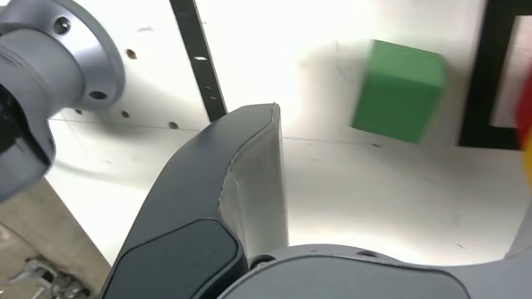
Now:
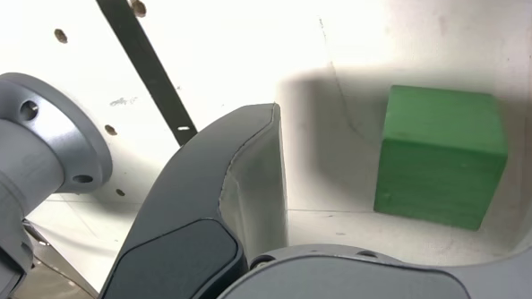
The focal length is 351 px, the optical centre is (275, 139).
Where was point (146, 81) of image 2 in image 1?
[176, 14]
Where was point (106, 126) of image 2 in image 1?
[127, 50]
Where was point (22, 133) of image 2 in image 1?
[52, 45]
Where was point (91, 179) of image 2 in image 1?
[105, 96]
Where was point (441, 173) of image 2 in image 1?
[399, 98]
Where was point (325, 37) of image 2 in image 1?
out of view
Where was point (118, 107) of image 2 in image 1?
[144, 34]
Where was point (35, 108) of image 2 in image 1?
[66, 25]
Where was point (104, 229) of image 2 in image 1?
[99, 150]
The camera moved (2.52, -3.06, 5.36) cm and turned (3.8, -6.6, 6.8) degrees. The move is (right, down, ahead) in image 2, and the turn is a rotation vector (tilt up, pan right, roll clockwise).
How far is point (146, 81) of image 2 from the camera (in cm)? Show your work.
Same point in image 1: (176, 14)
Lens distortion: small
Without the rotation = (176, 14) rotated by (-3.8, 6.6, -6.8) degrees = (208, 52)
Shift in x = 208 − 146 = 62 px
Pixels from centre = 208 − 275 = -67 px
Depth = (focal length × move right − pixels from centre × move ahead) / shift = (351 × 2.52 − (-67) × 5.36) / 62 = (884.52 − (-359.12)) / 62 = 1243.64 / 62 = 20.1 cm
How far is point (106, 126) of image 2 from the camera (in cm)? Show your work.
Same point in image 1: (127, 50)
Lens distortion: small
Without the rotation = (127, 50) rotated by (-3.8, 6.6, -6.8) degrees = (167, 92)
Shift in x = 167 − 106 = 61 px
Pixels from centre = 167 − 275 = -108 px
Depth = (focal length × move right − pixels from centre × move ahead) / shift = (351 × 2.52 − (-108) × 5.36) / 61 = (884.52 − (-578.88)) / 61 = 1463.4 / 61 = 24.0 cm
